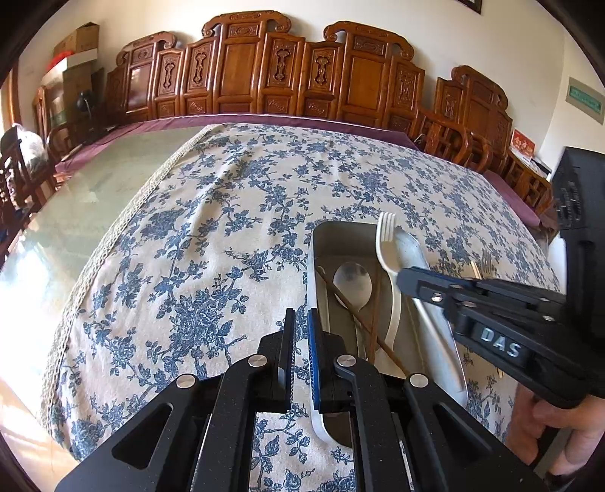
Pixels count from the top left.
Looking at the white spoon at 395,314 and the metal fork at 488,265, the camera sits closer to the white spoon.
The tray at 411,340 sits twenty-one centimetres from the camera.
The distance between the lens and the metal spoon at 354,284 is twenty-three centimetres.
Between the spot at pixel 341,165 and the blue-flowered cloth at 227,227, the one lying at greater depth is the spot at pixel 341,165.
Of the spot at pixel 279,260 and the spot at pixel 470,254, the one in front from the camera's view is the spot at pixel 279,260.
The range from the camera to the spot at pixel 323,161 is forty-six centimetres.
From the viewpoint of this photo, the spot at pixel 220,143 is forty-seven centimetres away.
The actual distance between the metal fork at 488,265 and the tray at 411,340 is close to twenty-four centimetres.
